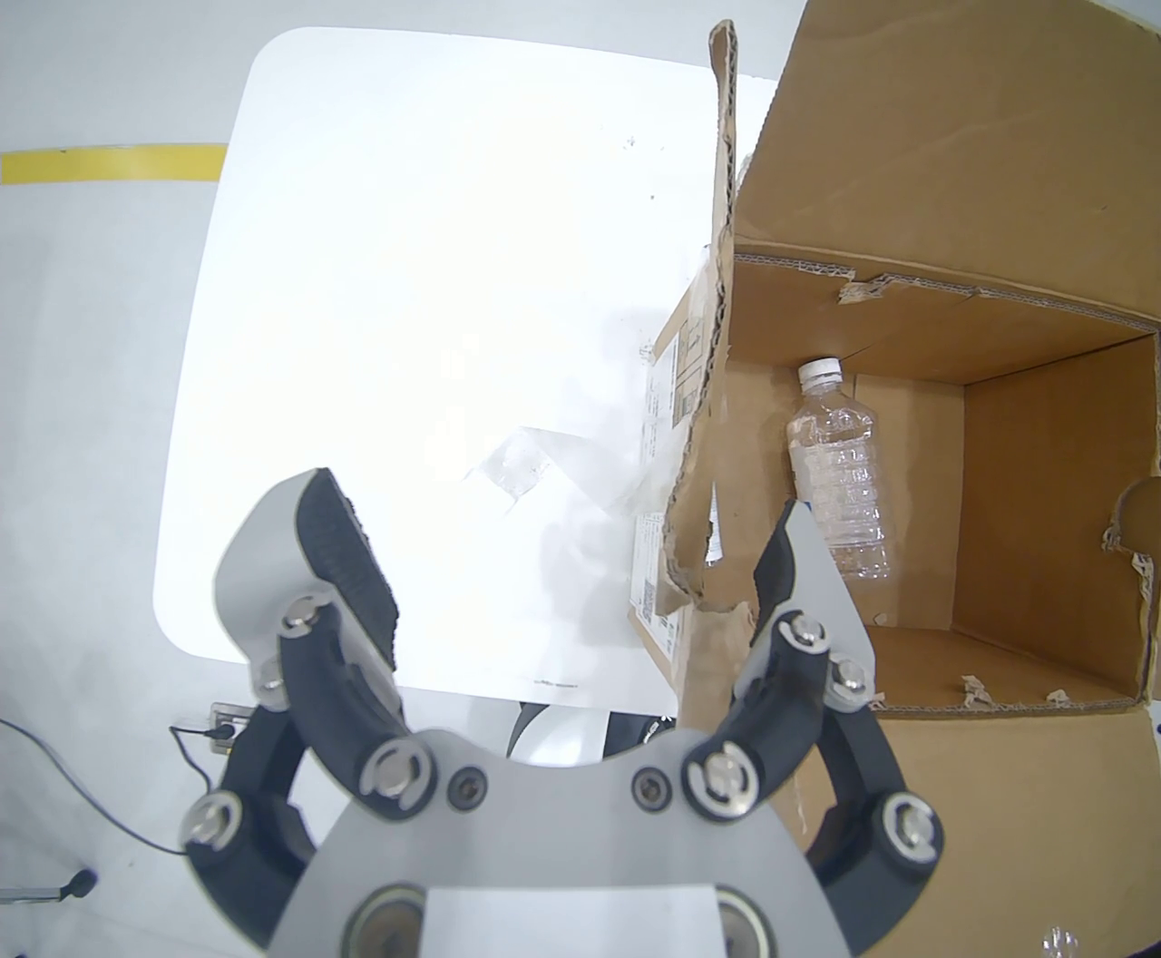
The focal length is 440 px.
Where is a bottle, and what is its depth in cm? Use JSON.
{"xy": [832, 430], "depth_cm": 33.2}
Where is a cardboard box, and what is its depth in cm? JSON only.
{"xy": [945, 214], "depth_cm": 18.1}
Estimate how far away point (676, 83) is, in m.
0.378
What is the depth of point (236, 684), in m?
0.949
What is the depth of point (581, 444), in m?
0.374
